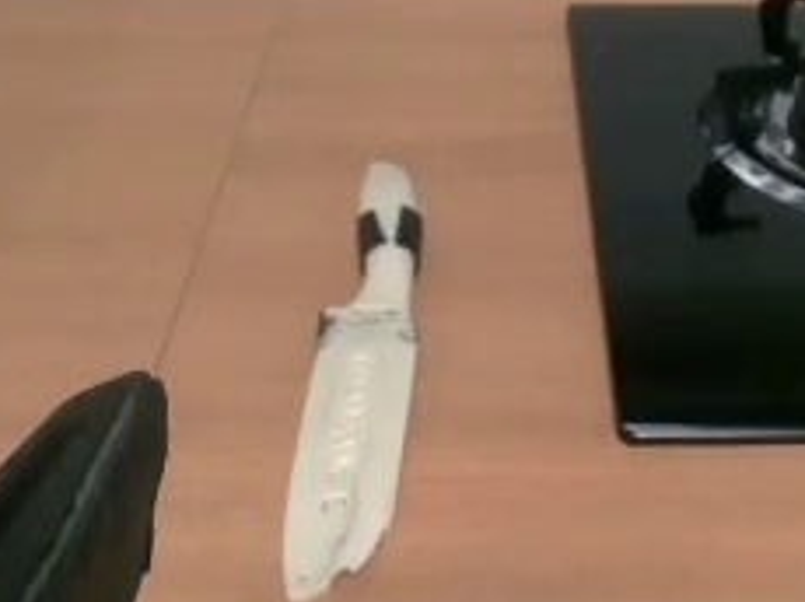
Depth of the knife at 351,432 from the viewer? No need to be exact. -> about 42 cm
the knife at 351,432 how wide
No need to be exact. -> about 4 cm
